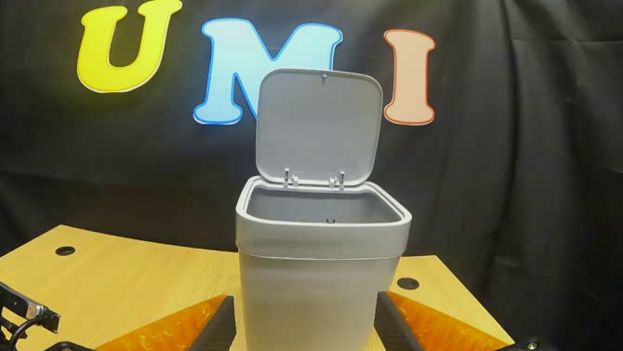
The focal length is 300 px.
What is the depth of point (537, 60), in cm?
63.0
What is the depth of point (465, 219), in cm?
77.5
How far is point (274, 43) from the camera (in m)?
0.635
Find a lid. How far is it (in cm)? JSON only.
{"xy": [318, 104], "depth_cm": 43.7}
